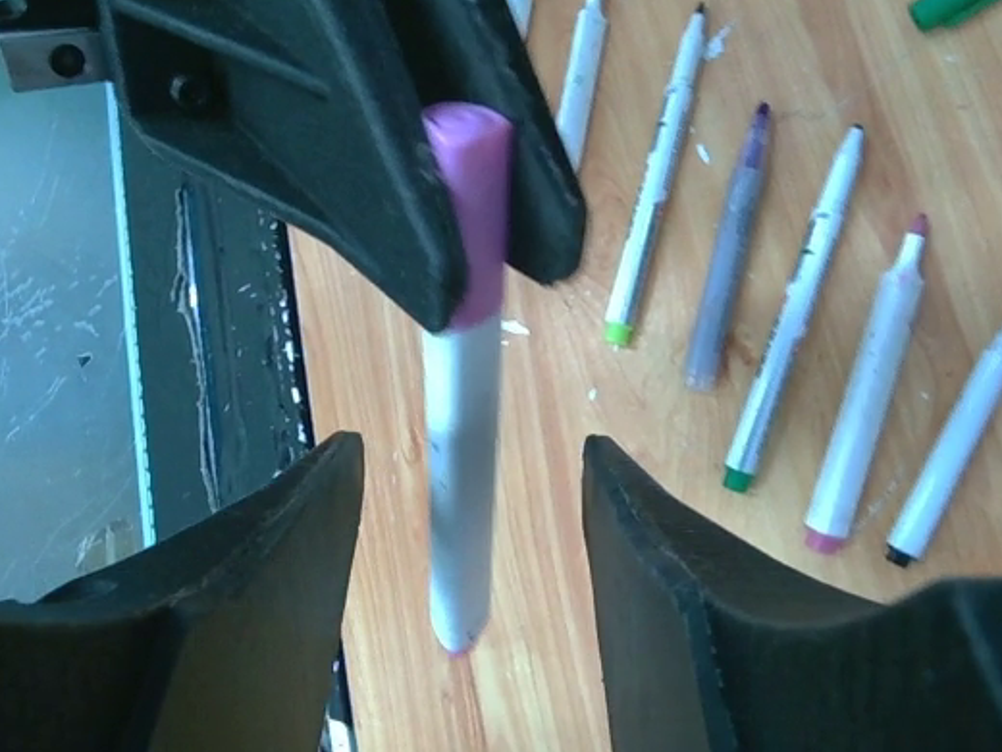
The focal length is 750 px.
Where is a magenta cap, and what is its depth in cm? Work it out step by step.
Position in the image: (467, 134)
Opposite edges: (465, 104), (489, 315)
Size in pixels = √((489 - 465)² + (315 - 104)²) = 212 px
Physical size ≈ 2.9 cm
Distance = focal length · physical size / size in pixels = 750 · 2.9 / 212 = 10.3 cm
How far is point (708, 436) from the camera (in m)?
0.270
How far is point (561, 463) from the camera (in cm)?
29.8
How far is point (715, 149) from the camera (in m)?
0.280
